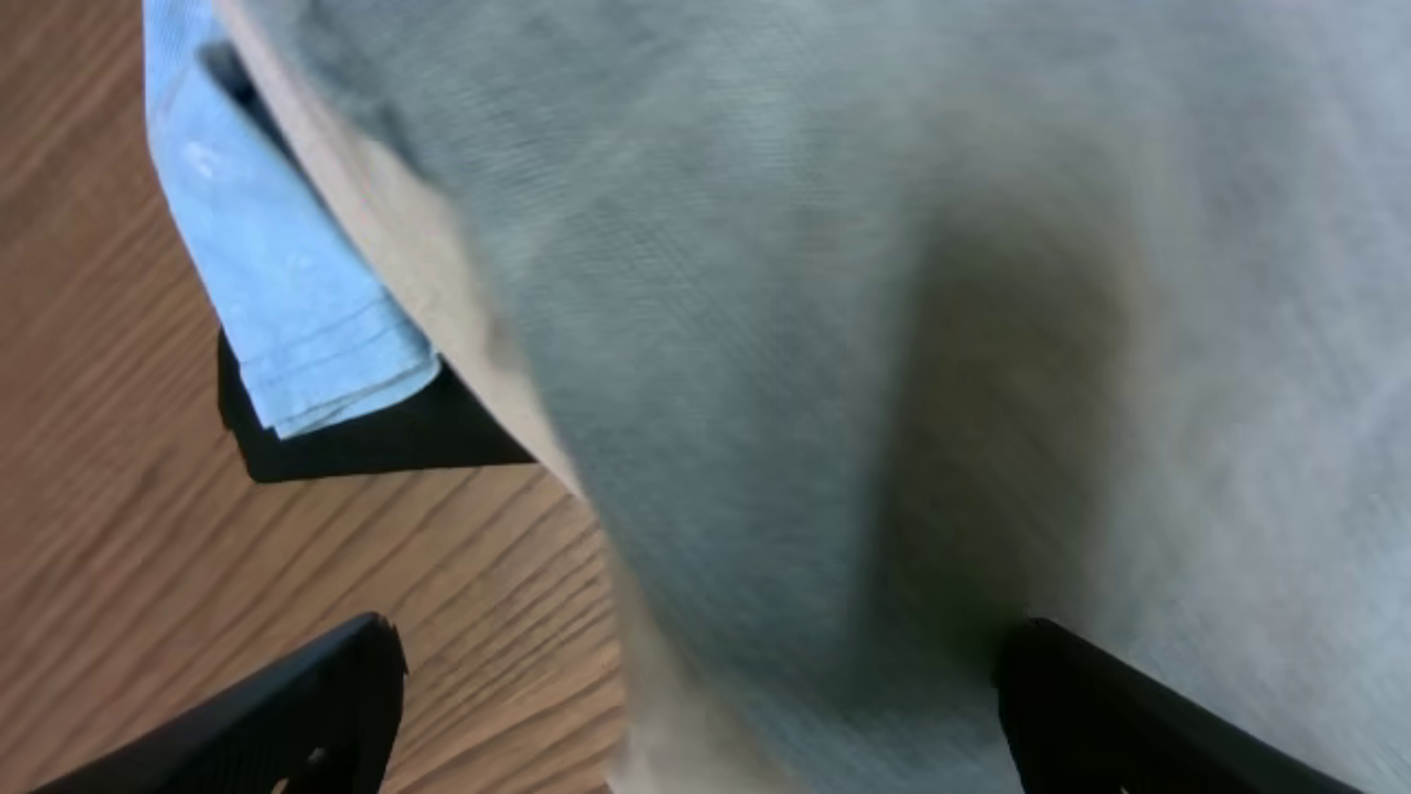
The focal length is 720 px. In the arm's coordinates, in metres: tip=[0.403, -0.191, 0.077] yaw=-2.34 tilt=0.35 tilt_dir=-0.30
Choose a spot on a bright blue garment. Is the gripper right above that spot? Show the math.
Bright blue garment: at (336, 353)
Spot straight below the gripper: (713, 615)
Offset right in the picture ≈ -0.093 m
Offset up in the picture ≈ 0.036 m
Picture right, in the arm's axes = (cos(yaw), sin(yaw)) = (cos(-2.34), sin(-2.34)) = (-0.696, -0.718)
Picture up, in the arm's axes = (-sin(yaw), cos(yaw)) = (0.718, -0.696)
Move = offset right · picture right + offset up · picture up = -0.093 · (-0.696, -0.718) + 0.036 · (0.718, -0.696) = (0.091, 0.042) m
Target = tip + move = (0.403, -0.191) + (0.091, 0.042) = (0.494, -0.149) m
Length of the move = √(0.091² + 0.042²) = 0.100 m
Lined up (within 0.02 m)? 0.100 ≥ 0.02, so no
